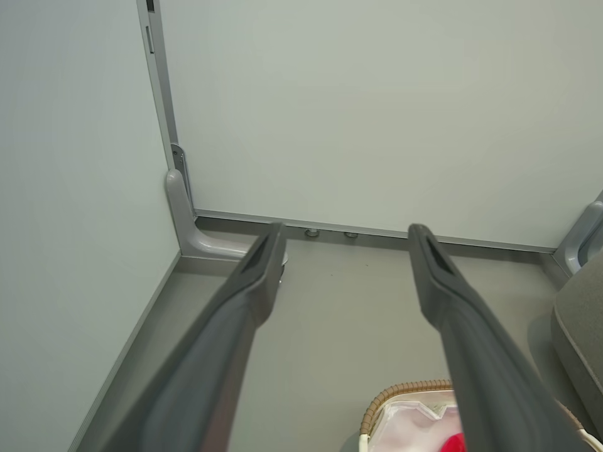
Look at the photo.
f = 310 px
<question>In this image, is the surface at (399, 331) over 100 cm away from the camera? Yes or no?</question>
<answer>no</answer>
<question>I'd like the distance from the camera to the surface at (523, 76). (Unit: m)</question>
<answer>0.491 m</answer>
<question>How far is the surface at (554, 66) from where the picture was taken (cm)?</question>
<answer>47.5 cm</answer>
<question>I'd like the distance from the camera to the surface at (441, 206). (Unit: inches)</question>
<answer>26.7 in</answer>
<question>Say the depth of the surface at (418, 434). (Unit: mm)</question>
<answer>399 mm</answer>
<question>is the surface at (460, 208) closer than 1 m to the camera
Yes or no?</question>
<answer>yes</answer>
